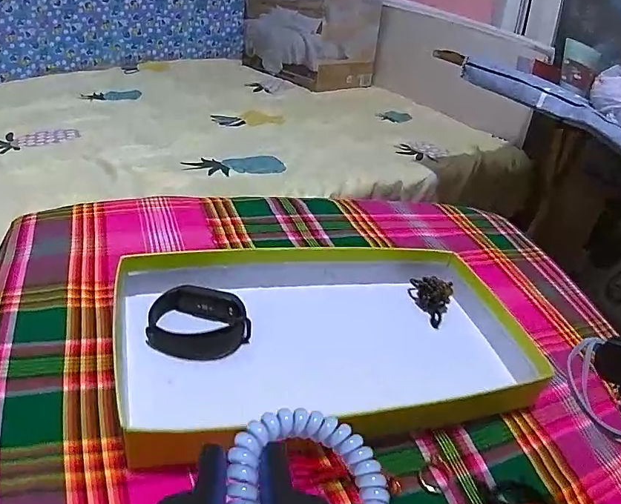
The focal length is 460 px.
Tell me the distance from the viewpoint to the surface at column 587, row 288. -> 51 inches
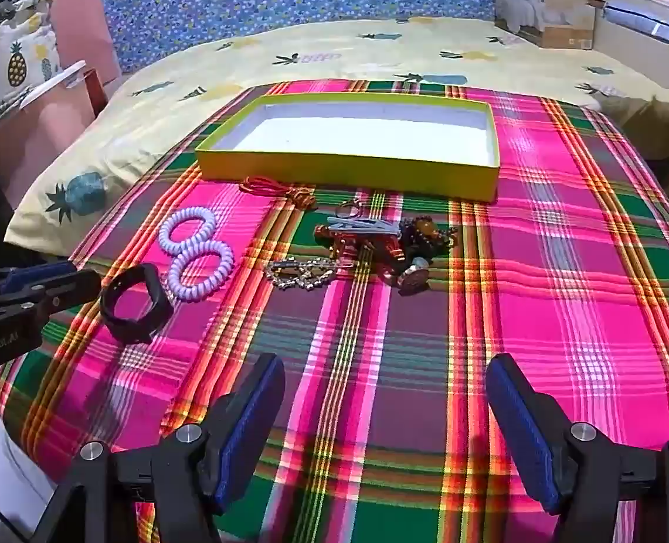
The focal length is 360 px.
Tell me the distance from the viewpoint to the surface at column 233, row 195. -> 12 inches
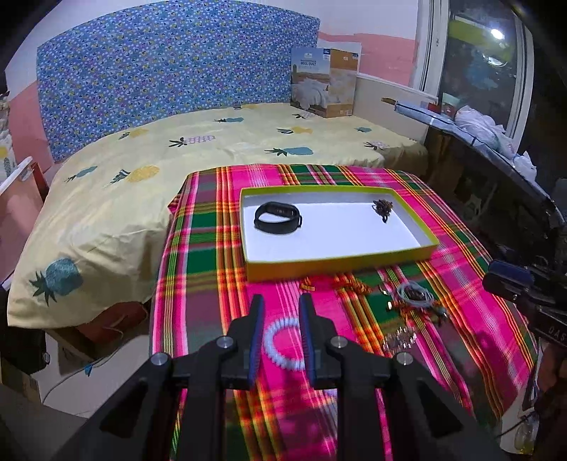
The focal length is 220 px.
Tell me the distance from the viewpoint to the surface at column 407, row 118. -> 42 inches
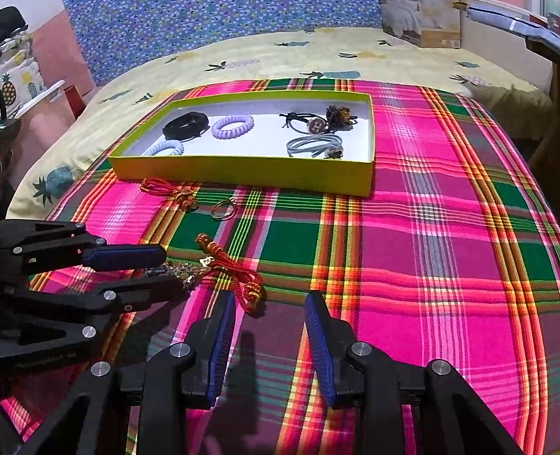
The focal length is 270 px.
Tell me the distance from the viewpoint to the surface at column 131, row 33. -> 39 inches
